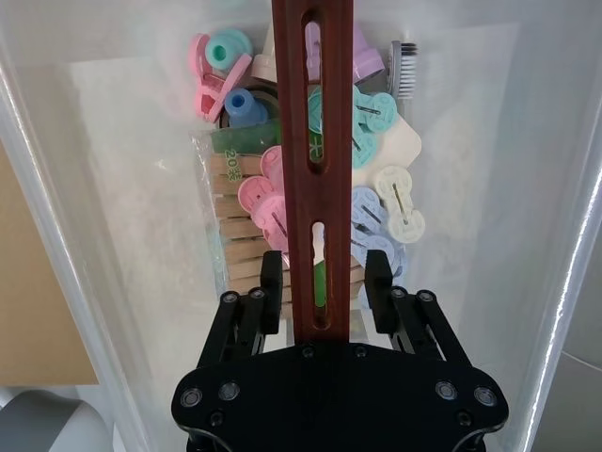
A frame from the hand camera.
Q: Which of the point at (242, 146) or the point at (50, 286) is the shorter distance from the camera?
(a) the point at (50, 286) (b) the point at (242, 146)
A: b
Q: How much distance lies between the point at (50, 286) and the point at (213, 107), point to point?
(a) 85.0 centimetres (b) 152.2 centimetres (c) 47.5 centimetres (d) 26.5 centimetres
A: d
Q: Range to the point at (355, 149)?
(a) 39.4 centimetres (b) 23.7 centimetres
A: b
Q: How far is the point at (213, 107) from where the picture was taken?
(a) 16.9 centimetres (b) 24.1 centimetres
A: b
